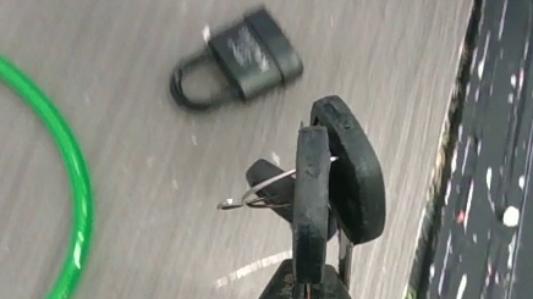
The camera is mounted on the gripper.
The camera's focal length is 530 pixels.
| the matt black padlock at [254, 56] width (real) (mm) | 51 |
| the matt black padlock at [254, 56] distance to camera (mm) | 362 |
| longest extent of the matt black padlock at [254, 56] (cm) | 8.7 |
